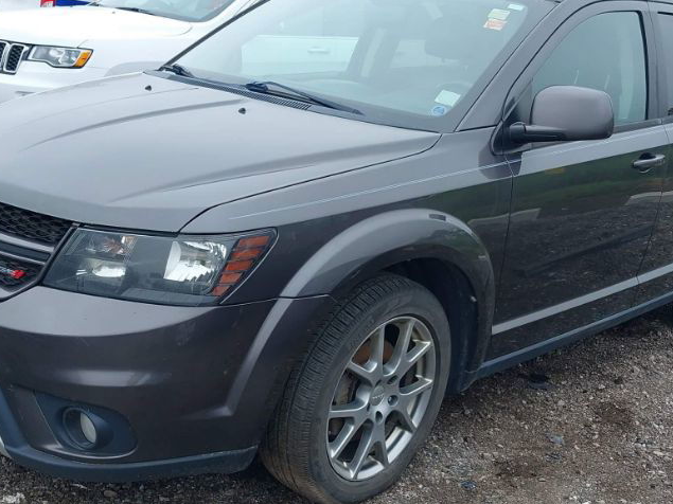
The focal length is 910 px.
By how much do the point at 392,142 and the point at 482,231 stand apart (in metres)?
0.46

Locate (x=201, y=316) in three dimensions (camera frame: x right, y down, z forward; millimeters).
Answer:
(-367, 175, 2480)

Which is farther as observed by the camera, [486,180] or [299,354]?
[486,180]

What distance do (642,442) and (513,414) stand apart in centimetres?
55

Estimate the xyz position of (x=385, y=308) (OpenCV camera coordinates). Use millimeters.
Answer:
(154, 180, 2890)

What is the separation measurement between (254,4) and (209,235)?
7.20ft

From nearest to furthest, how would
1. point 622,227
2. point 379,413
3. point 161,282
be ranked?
point 161,282
point 379,413
point 622,227

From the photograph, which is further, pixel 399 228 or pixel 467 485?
pixel 467 485

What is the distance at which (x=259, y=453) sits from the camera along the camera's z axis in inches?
116

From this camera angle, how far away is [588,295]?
12.7 ft

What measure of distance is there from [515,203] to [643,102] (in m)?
1.11

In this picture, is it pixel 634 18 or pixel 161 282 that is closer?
pixel 161 282

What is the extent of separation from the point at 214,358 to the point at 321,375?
381mm

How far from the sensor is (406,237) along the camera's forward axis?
2.87 meters

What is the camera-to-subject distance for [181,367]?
2485 mm

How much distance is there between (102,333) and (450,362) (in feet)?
4.68

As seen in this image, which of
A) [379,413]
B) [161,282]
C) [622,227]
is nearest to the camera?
[161,282]

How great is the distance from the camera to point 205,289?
2.50m

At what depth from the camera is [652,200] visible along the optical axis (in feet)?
13.2

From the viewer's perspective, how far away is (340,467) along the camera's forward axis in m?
3.02

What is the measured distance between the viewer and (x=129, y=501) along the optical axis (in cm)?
305

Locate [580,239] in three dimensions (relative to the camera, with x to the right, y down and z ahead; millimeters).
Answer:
(979, -49, 3671)

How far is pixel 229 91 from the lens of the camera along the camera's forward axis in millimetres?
3589
